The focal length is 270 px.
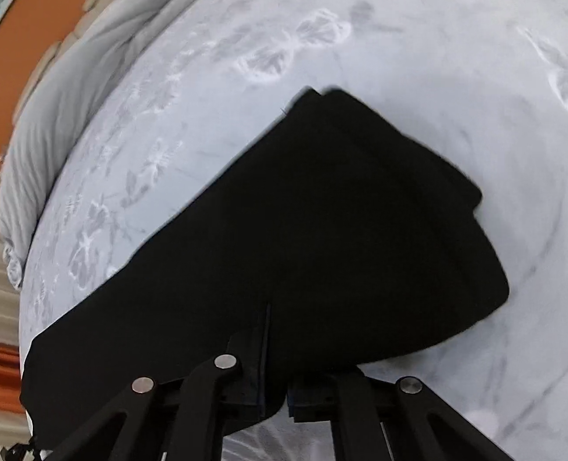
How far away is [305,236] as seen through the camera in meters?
0.12

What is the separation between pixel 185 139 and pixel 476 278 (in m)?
0.23

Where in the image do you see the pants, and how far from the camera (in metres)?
(302, 240), 0.118 metres

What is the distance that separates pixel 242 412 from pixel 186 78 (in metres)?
0.35

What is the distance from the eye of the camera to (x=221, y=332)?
125 mm

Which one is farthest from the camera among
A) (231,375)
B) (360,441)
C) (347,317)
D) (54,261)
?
(54,261)

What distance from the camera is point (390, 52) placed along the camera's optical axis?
0.14 metres

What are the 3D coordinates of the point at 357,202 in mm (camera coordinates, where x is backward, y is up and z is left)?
(-110, 12, -31)

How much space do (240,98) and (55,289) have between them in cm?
45.1

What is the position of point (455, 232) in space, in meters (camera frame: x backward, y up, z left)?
(-0.087, 0.000, -0.065)

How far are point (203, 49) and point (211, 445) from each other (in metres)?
0.41

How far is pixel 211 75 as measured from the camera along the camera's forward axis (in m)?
0.25

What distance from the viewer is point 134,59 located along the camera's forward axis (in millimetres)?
625

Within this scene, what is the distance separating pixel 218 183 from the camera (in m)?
0.16

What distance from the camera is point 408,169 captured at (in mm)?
104

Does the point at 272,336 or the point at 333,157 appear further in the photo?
the point at 333,157

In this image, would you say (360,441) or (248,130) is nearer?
(360,441)

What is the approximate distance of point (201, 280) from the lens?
14.3 centimetres
